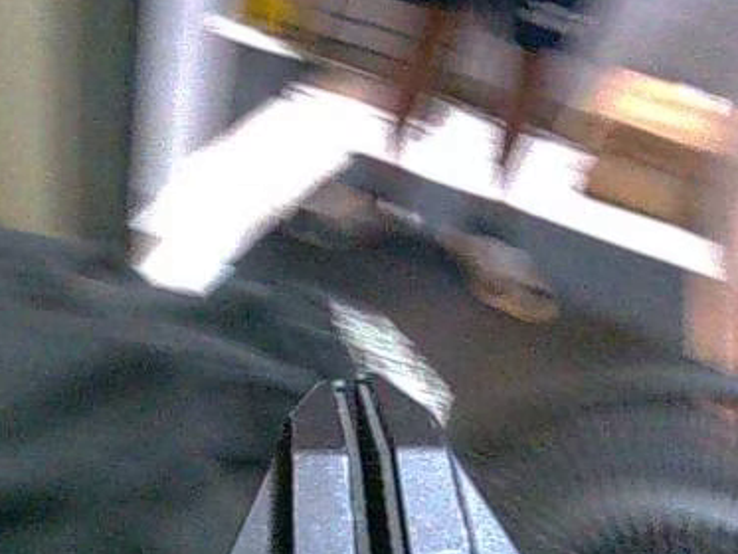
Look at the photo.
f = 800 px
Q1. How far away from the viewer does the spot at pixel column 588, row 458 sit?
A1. The camera is 0.414 metres from the spot at pixel column 588, row 458.

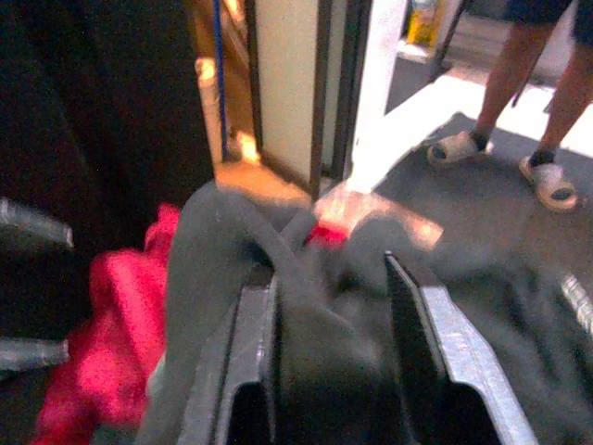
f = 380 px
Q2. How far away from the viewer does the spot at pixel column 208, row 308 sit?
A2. The camera is 0.113 metres from the spot at pixel column 208, row 308.

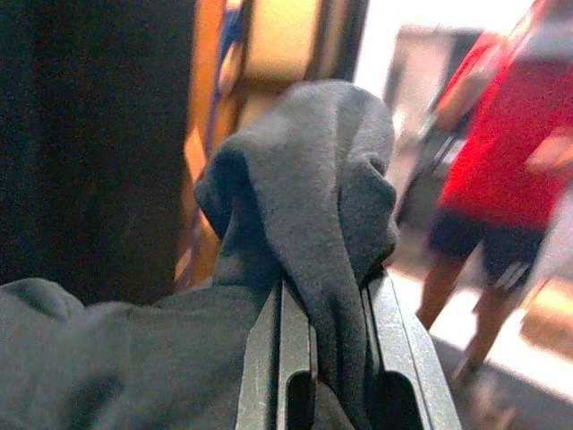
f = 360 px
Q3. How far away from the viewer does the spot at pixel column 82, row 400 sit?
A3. The camera is 0.090 metres from the spot at pixel column 82, row 400.

